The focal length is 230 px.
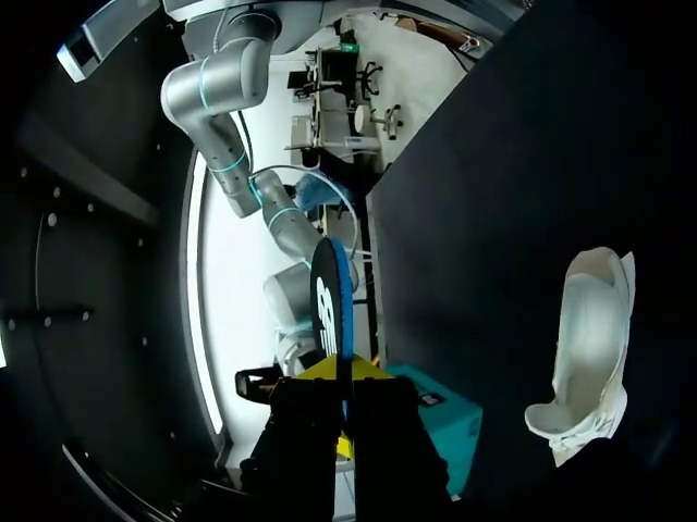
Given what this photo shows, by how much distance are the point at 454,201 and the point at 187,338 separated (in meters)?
3.147

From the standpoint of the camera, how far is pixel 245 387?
200.0 cm

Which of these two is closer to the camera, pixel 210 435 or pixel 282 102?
pixel 210 435

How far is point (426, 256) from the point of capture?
567mm

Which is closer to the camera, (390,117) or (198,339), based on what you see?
(390,117)

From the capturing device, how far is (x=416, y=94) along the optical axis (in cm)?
163.7

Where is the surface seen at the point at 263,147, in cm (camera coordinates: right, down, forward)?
(-133.6, -190.9, 314.6)

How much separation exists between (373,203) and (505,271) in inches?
27.41

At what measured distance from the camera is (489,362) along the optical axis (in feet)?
1.121

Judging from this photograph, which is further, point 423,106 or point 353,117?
point 353,117

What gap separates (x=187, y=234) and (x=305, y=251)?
114.73 inches

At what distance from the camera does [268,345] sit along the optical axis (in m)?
2.884

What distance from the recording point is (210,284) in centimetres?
285.3

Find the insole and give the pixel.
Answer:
(329,317)

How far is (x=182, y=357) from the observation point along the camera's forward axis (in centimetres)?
231.9

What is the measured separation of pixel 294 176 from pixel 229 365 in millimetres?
2921

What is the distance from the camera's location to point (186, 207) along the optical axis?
8.299ft

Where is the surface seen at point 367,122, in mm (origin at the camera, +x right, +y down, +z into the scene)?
(213, -1488, 2028)
